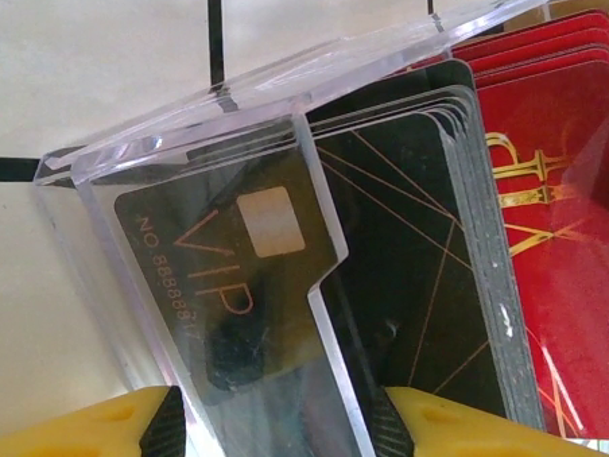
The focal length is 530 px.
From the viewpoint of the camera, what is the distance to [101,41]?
0.097 meters

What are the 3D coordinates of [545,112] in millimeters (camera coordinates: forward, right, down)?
(102, 45, -22)

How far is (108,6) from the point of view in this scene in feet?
0.320

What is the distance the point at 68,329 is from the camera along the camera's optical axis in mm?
92

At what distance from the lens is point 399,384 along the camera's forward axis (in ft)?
0.294

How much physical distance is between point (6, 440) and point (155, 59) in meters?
0.073

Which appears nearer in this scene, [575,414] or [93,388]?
[93,388]

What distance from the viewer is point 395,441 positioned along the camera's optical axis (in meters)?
0.079

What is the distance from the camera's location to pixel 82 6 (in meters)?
0.094

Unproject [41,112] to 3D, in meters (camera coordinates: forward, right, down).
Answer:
(0.088, -0.045, -0.020)

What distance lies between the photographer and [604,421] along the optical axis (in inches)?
4.67

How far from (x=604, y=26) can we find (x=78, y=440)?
111mm

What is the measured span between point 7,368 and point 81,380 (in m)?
0.014

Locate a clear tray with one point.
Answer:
(247,108)

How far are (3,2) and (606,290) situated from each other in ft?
0.406

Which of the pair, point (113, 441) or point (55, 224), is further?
point (55, 224)

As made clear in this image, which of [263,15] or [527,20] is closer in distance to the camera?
[527,20]

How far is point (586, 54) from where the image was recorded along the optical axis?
0.322ft
